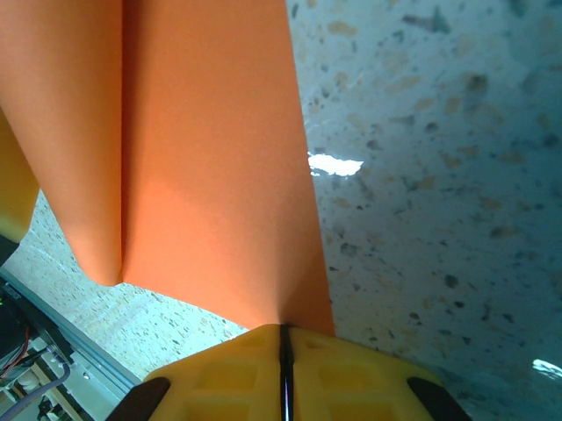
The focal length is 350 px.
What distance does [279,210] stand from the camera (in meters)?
0.069

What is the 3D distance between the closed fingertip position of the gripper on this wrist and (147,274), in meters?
0.064

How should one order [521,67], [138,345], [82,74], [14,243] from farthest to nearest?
[138,345] > [14,243] > [82,74] > [521,67]

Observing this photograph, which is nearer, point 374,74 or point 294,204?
point 374,74

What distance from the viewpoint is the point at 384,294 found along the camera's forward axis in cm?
6.5

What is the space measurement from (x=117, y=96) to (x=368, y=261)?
0.207 feet

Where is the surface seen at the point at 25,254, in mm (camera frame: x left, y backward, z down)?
(197, -261, 31)

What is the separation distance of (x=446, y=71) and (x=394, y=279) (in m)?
0.036

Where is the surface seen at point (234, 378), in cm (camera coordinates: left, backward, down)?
(1.0, -7.1, 3.4)

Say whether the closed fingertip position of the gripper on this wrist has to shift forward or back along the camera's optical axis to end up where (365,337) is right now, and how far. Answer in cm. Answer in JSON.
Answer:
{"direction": "back", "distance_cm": 1.9}

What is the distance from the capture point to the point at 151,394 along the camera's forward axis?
58 millimetres

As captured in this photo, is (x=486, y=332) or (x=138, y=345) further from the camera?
(x=138, y=345)

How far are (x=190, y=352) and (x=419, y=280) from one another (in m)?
0.121

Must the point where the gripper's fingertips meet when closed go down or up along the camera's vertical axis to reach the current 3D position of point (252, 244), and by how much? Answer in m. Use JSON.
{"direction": "up", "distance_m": 0.028}

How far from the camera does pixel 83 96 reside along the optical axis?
6.8cm

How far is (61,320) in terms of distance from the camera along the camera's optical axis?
1.091 ft

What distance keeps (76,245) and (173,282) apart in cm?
3.3

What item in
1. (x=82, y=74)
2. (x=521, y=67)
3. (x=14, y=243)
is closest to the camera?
(x=521, y=67)

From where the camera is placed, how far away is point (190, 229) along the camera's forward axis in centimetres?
9.3

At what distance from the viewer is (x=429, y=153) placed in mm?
46

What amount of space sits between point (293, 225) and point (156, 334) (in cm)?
12.7

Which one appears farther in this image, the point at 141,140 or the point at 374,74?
the point at 141,140

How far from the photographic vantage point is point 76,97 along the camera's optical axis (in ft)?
0.222

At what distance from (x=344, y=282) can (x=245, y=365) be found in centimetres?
2.6

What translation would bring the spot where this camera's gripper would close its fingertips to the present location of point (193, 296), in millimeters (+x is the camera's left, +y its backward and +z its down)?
(31, -22, -7)

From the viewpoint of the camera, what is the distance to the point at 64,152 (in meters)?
0.076

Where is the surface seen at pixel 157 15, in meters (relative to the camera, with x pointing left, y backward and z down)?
(0.022, -0.061, -0.036)
